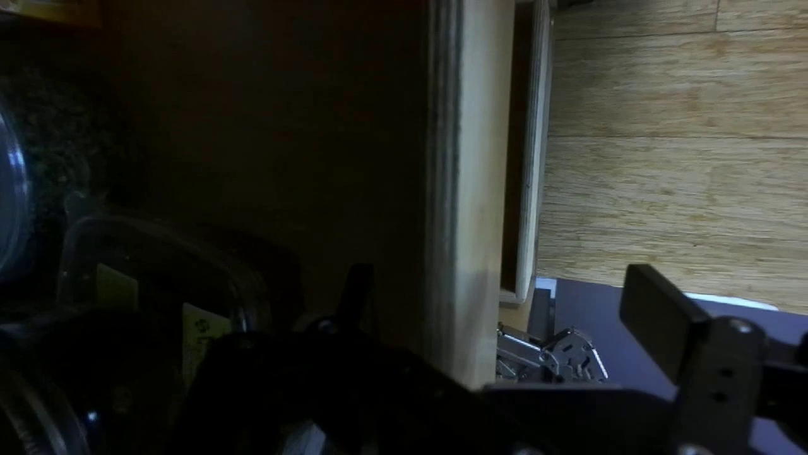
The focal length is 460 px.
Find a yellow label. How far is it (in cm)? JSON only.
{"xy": [116, 285], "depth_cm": 20.6}
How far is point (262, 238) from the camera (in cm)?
24.6
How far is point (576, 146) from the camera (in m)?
0.702
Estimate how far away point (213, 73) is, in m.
0.237
